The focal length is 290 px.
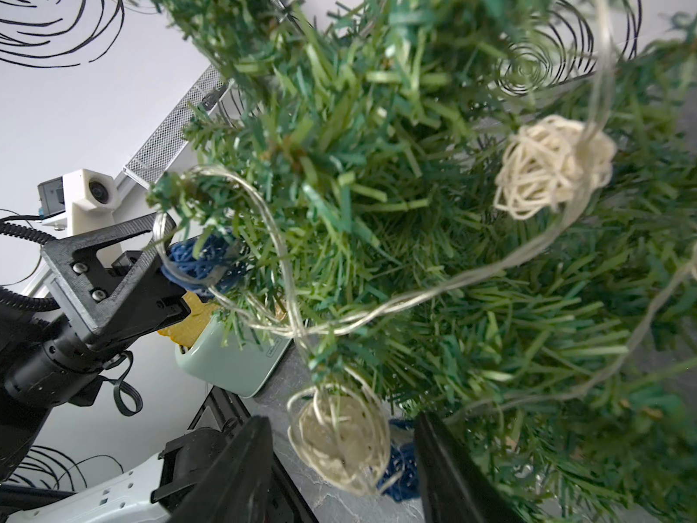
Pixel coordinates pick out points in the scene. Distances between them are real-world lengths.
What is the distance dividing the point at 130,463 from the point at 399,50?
85.3 cm

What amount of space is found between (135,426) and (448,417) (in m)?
0.76

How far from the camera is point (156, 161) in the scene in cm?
52.7

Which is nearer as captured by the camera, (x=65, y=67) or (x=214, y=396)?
(x=65, y=67)

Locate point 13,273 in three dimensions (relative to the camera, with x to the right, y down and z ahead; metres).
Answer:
(-0.568, 0.019, 0.479)

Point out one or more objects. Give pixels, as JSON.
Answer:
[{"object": "pale-wire string lights", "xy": [551, 168]}]

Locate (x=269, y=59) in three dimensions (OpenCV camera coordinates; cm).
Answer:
(-2.5, -6.0, 9.2)

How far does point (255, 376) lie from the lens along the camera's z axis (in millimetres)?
547

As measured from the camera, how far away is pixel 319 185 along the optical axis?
0.06 metres

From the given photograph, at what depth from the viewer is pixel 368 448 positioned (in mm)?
90

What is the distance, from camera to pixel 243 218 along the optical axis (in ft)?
0.31

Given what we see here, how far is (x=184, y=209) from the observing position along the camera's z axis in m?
0.09

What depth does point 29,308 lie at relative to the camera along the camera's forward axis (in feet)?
0.74

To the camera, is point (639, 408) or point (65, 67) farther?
point (65, 67)

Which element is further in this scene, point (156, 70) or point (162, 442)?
point (162, 442)

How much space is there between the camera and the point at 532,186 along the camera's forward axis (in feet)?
0.29

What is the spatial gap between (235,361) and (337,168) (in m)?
0.53

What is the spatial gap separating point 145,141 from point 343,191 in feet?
2.10
